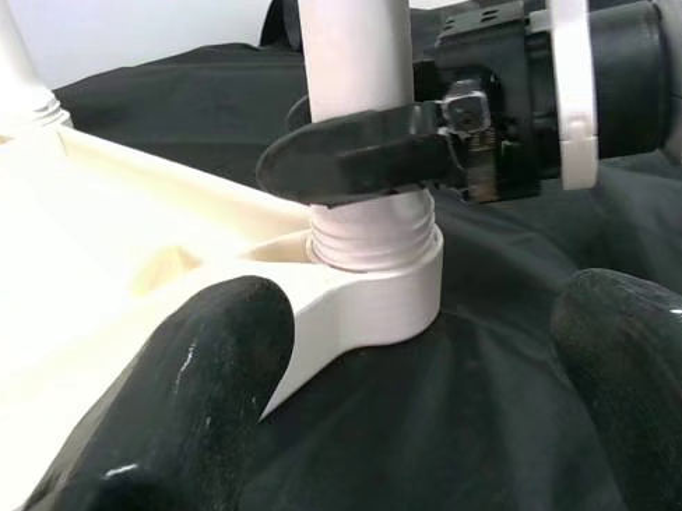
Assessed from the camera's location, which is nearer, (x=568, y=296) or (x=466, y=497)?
(x=568, y=296)

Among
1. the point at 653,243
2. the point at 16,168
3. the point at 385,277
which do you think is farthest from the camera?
the point at 16,168

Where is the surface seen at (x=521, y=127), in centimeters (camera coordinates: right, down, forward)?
(5.2, -3.7, 16.1)

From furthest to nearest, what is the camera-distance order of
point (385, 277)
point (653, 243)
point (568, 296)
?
point (653, 243) → point (385, 277) → point (568, 296)

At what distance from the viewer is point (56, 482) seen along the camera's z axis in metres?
0.06

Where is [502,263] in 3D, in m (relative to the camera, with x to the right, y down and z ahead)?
(0.074, 0.004, 0.257)

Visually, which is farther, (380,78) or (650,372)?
(380,78)

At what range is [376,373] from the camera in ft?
0.68

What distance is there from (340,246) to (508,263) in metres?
0.09

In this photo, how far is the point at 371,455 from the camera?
17.7 cm

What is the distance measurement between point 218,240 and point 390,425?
12.3 cm

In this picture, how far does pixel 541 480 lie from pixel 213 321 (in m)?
0.13

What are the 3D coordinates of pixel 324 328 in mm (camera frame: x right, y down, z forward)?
(-5, 26, 203)

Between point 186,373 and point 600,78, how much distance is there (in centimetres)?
13.9

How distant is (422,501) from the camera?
0.16 meters

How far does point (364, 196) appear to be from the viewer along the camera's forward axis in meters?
0.18

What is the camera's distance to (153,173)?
309mm

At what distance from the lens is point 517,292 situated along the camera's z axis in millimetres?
239

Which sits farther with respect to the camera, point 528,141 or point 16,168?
point 16,168

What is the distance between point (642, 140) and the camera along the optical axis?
6.36 inches

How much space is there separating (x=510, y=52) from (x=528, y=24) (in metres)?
0.01

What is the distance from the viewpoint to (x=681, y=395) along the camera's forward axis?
61 mm
